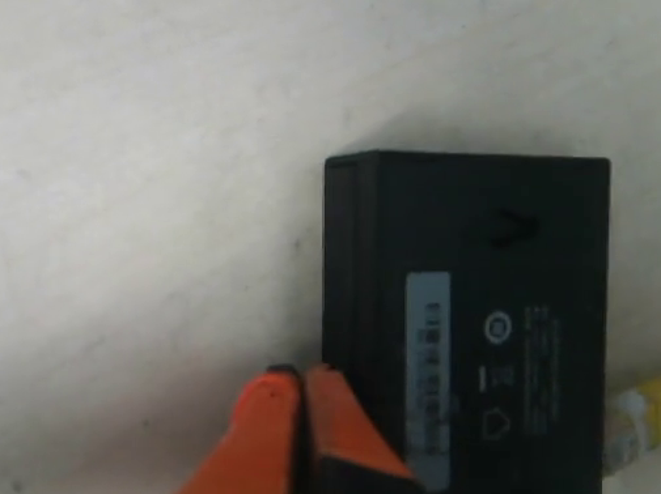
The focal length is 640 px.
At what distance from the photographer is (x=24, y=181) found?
10.8 centimetres

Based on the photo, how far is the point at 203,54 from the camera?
119mm

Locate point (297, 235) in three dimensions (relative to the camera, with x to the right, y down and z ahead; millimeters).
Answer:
(-7, -2, 129)

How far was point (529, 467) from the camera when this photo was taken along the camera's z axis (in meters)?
0.12

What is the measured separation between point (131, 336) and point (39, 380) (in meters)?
0.02

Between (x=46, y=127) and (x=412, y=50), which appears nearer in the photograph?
(x=46, y=127)

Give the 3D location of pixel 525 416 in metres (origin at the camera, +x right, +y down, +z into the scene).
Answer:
(0.034, 0.030, 0.115)

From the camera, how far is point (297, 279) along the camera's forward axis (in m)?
0.13

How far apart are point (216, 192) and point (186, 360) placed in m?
0.03

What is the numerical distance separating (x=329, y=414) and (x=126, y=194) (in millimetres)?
54

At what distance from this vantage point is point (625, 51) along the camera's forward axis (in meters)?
0.16

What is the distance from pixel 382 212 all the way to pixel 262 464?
4.4 centimetres

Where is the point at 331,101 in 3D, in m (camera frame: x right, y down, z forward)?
(0.000, -0.029, 0.130)

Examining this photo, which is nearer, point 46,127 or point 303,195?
point 46,127

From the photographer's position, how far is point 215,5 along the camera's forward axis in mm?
119

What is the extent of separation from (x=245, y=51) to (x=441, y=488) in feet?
0.28

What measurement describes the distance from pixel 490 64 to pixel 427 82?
0.02m

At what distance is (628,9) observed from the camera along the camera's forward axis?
159mm

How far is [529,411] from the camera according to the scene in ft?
0.38

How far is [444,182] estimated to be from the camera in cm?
10.8
